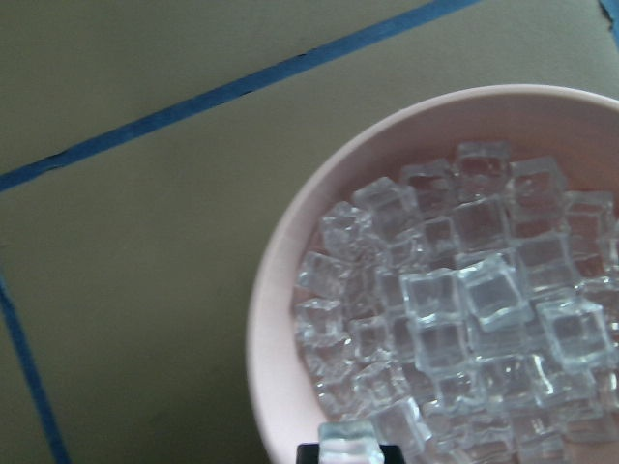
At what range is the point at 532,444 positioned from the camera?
0.694 feet

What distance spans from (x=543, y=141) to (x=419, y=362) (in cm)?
11.5

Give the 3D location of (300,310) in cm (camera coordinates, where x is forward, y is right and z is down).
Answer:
(21.5, -0.5, 3.9)

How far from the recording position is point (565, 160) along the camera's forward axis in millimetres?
204

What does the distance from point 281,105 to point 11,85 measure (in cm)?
17.5

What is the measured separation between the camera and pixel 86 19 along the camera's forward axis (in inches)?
10.97

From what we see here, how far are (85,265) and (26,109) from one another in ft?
0.35

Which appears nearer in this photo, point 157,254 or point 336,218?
point 336,218

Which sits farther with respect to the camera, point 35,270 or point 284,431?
point 35,270

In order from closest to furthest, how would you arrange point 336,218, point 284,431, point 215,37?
point 284,431
point 336,218
point 215,37

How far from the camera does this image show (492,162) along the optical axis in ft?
0.69

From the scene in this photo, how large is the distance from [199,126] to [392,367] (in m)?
0.18

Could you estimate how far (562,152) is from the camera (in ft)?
0.66

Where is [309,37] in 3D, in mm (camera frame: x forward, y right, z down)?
(267, -1, -116)

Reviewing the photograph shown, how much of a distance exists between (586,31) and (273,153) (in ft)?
0.63

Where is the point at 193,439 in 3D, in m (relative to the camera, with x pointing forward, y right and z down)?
(0.276, -0.072, 0.129)

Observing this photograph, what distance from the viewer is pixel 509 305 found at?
0.20 m

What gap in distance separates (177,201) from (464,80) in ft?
0.61

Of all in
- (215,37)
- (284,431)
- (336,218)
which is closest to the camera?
(284,431)

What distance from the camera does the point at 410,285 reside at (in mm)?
210

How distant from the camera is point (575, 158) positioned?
199 mm

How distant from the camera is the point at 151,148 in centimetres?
27.6

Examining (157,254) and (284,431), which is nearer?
(284,431)
